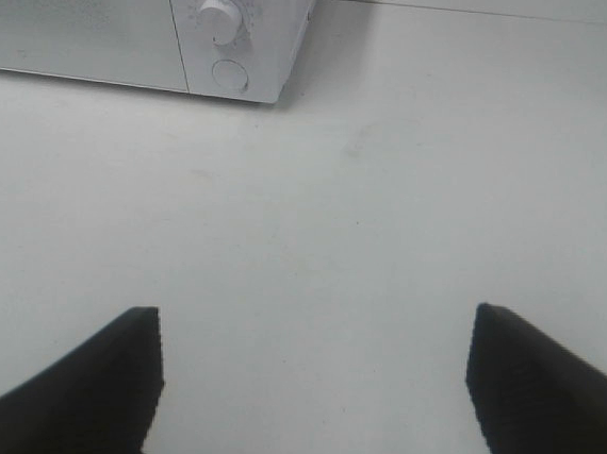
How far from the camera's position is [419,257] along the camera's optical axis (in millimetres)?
434

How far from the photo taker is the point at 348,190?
48.1cm

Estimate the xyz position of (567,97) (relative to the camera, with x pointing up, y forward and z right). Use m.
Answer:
(0.140, 0.565, 0.283)

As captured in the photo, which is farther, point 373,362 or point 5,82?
point 5,82

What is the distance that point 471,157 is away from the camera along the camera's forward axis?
0.507 meters

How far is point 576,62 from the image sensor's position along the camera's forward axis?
0.604 metres

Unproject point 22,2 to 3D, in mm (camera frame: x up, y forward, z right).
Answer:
(207, 492, -258)

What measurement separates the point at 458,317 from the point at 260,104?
0.299m

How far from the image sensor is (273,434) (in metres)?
0.350

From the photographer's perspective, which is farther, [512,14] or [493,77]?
[512,14]

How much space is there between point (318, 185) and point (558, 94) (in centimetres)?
29.5

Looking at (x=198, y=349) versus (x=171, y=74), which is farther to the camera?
(x=171, y=74)

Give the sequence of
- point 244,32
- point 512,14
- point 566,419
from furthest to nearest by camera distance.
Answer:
1. point 512,14
2. point 244,32
3. point 566,419

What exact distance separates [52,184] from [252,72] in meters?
0.209

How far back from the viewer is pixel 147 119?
0.542 metres

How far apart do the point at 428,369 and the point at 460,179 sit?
193mm

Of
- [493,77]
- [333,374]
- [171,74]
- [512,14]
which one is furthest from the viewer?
[512,14]

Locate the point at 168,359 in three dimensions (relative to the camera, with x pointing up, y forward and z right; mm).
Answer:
(-94, 383, -95)

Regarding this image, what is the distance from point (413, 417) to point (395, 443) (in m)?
0.021

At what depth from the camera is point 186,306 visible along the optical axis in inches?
16.08

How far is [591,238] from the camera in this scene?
0.448m

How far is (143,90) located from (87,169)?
0.396ft

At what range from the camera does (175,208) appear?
46.9cm
